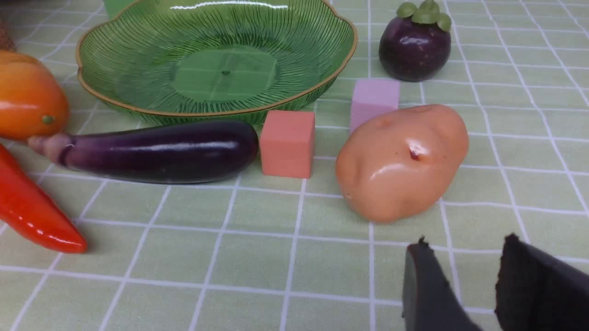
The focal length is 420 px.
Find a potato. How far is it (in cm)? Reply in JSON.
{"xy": [400, 161], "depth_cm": 22.9}
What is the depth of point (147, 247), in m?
0.26
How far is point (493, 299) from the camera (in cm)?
22.7
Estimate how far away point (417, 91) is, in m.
0.37
